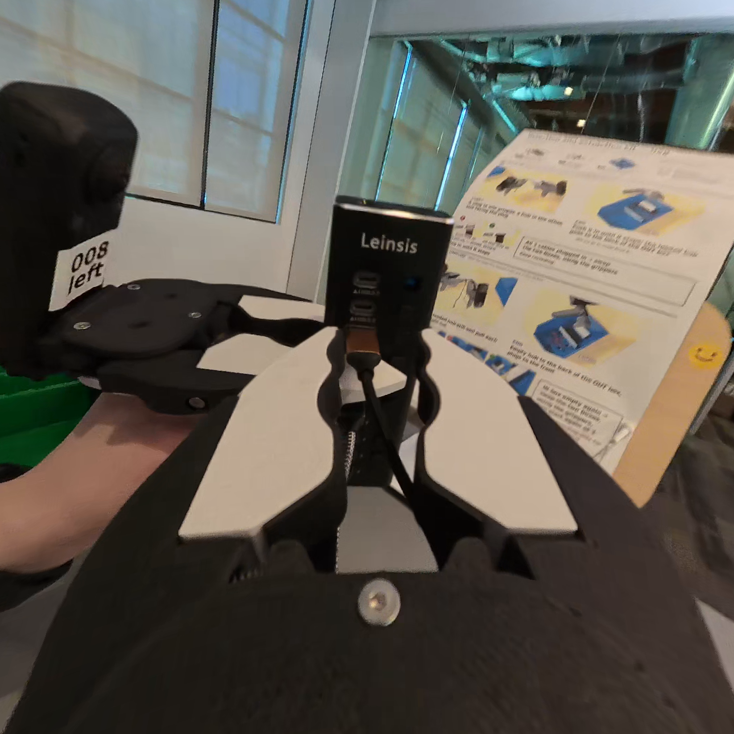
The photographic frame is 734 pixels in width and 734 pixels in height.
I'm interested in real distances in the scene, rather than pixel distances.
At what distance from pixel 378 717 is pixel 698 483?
3154mm

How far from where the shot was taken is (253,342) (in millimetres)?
168

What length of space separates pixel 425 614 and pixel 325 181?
361.2 centimetres

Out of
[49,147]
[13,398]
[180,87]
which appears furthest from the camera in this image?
[180,87]

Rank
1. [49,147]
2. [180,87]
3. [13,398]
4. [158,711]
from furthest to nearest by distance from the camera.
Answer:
1. [180,87]
2. [13,398]
3. [49,147]
4. [158,711]

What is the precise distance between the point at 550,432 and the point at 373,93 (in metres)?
3.907

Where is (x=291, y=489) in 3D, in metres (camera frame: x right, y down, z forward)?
(-0.014, 0.024, 0.072)

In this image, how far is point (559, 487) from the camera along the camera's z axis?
70mm

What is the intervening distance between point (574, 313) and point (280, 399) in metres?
0.375

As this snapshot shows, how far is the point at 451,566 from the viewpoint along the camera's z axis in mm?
59

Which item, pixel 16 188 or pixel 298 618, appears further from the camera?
pixel 16 188

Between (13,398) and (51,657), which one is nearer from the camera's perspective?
(51,657)

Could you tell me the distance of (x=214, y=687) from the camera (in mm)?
45

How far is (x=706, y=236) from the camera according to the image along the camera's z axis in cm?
33.2

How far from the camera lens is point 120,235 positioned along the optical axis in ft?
8.082

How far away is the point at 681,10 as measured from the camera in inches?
68.50

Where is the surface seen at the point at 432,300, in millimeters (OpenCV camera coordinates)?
(30, -30, 161)

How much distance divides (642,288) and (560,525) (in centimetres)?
38.7

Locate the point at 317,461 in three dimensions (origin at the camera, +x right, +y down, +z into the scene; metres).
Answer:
(-0.010, 0.020, 0.078)

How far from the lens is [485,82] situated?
12.166ft

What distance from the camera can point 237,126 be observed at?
2.757 metres

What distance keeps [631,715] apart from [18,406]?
56.5 centimetres
